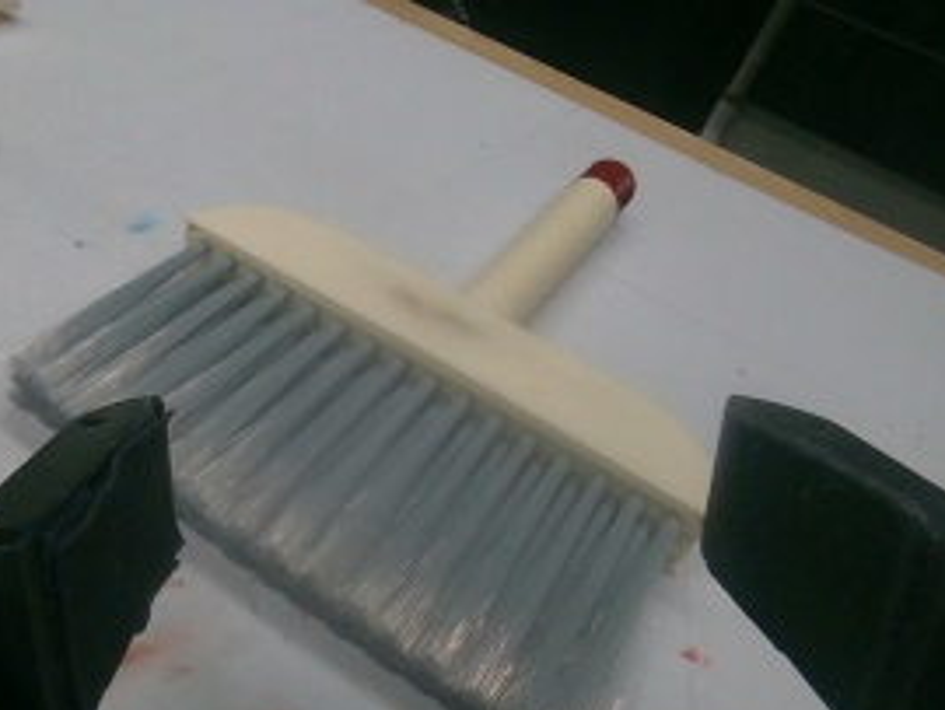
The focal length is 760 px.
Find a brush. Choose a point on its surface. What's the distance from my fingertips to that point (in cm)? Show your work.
Where the fingertips would meet: at (439, 478), depth ≈ 11.2 cm
Brush: at (411, 403), depth ≈ 18.7 cm
Forward = object depth - fingertip depth = 18.7 - 11.2 = 7.5 cm
Right of the fingertips ≈ -0.1 cm
Down from the fingertips ≈ -1.3 cm
Total distance = sqrt(forward^2 + right^2 + down^2) = sqrt(7.5^2 + (-0.1)^2 + (-1.3)^2) = 7.6 cm
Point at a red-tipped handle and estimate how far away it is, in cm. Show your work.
Location: (561, 225)
Edges: (537, 220), (579, 262)
Size in the image = sqrt((579 - 537)^2 + (262 - 220)^2) = 59 px
Actual size ≈ 2.1 cm
Distance = focal length * actual size / size in the image = 760 * 2.1 / 59 = 27.1 cm
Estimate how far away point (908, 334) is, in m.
0.310
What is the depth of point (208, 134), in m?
0.297
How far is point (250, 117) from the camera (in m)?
0.314
